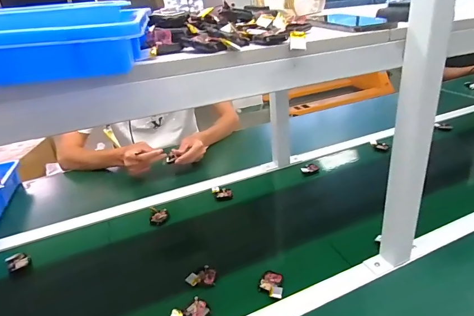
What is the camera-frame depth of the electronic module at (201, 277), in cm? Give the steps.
Opposite edges: (185, 278), (217, 276)
True span across the line of sight ≈ 5.9 cm
Apparent span = sqrt((217 - 185)^2 + (278 - 276)^2) = 32 px
Focal length ≈ 340 px
Distance from the camera = focal length * true span / apparent span = 340 * 5.9 / 32 = 62.7 cm
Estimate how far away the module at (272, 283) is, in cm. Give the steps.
Opposite edges: (271, 270), (271, 298)
True span across the line of sight ≈ 4.8 cm
Apparent span = 298 - 270 = 28 px
Distance from the camera = focal length * true span / apparent span = 340 * 4.8 / 28 = 58.3 cm
